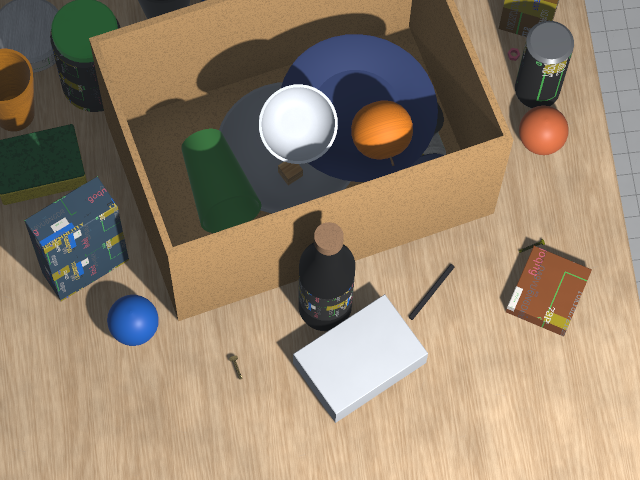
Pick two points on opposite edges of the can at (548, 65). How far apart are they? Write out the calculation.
Physical span ≈ 5.1 cm
Edge pixels: (521, 59), (566, 70)
Span in the image = √((566 - 521)² + (70 - 59)²) = 46 px
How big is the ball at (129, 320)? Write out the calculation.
Physical span ≈ 5.6 cm
Edge pixels: (107, 320), (158, 320)
Span in the image = 158 - 107 = 51 px
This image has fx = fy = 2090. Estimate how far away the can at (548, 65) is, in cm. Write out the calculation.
Depth = focal length · physical span / span in the image = 2090 · 5.1 / 46 = 231.7 cm
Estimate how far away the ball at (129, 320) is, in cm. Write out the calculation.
Depth = focal length · physical span / span in the image = 2090 · 5.6 / 51 = 229.5 cm
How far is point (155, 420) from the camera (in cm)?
230.2
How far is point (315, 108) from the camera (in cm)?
226.2
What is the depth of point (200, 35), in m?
2.287
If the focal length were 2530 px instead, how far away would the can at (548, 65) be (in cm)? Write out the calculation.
Depth = focal length · physical span / span in the image = 2530 · 5.1 / 46 = 280.5 cm
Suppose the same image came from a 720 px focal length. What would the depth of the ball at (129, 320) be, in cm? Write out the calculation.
Depth = focal length · physical span / span in the image = 720 · 5.6 / 51 = 79.1 cm
